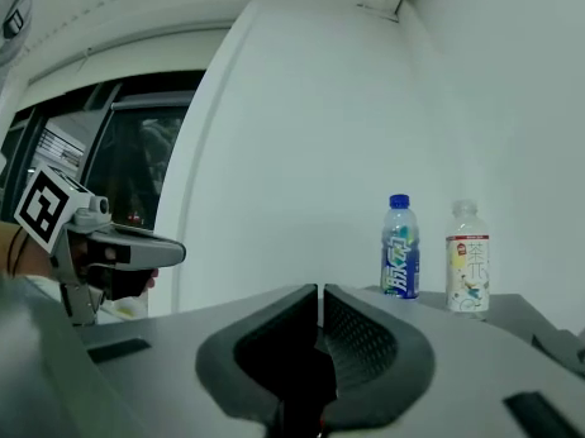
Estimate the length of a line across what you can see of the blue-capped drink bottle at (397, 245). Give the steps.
True size ≈ 6.5 cm
Edge pixels: (381, 245), (418, 246)
Size in pixels = √((418 − 381)² + (246 − 245)²) = 37 px
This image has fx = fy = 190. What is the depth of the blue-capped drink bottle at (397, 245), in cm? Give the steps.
Distance from the camera = focal length × true size ÷ size in pixels = 190 × 6.5 ÷ 37 = 33.4 cm
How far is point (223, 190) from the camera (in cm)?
57.9
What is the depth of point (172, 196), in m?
0.53
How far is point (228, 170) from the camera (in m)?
0.60
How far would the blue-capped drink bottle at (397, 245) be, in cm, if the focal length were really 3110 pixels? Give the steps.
Distance from the camera = focal length × true size ÷ size in pixels = 3110 × 6.5 ÷ 37 = 546.4 cm
